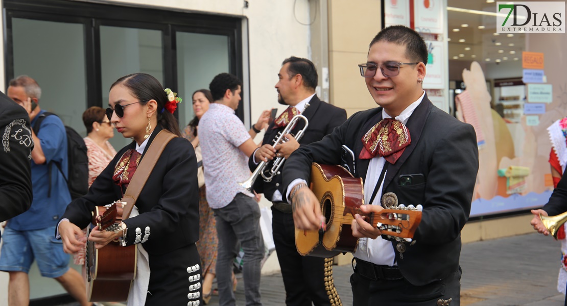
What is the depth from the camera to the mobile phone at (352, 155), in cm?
330.3
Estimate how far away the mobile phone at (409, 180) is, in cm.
287.5
